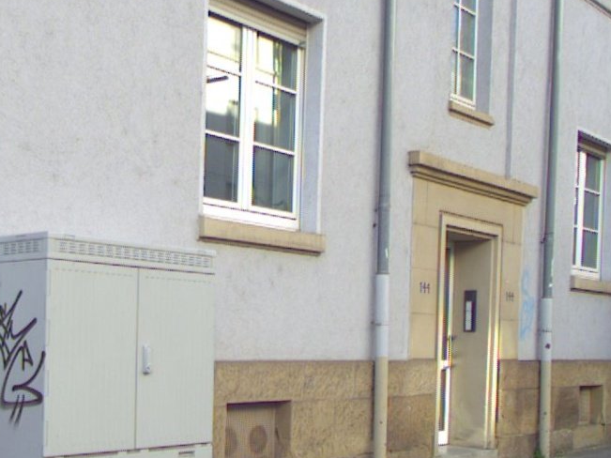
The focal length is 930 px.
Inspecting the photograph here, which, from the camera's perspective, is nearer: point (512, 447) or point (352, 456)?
point (352, 456)

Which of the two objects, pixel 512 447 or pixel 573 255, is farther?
pixel 573 255

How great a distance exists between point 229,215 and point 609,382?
786 cm

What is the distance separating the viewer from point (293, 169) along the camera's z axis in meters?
8.14

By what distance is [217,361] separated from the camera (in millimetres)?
6788

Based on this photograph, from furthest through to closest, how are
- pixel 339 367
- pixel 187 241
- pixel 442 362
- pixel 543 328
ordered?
pixel 543 328 → pixel 442 362 → pixel 339 367 → pixel 187 241

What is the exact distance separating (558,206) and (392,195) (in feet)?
12.5

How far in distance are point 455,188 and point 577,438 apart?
4.17 m

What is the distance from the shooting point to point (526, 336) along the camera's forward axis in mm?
11115

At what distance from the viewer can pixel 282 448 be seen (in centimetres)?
756

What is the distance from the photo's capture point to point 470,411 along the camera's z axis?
34.7 feet

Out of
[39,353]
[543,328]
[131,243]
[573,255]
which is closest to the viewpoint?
[39,353]

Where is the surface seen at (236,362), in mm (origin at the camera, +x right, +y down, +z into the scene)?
(-512, 961, 6973)

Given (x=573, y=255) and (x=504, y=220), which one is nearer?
(x=504, y=220)

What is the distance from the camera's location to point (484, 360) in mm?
10542

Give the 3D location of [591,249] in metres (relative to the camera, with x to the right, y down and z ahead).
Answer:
(3.78, 0.31, 13.64)

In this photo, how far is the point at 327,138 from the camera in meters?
8.08

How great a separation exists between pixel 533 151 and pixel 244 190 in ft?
16.1

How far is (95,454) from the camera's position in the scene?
5105mm

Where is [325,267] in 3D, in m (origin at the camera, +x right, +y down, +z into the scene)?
(0.15, 0.31, 8.00)

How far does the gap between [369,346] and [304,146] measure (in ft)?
5.96

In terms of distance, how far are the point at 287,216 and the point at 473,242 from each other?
342 centimetres

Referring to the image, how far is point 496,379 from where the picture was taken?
10511mm
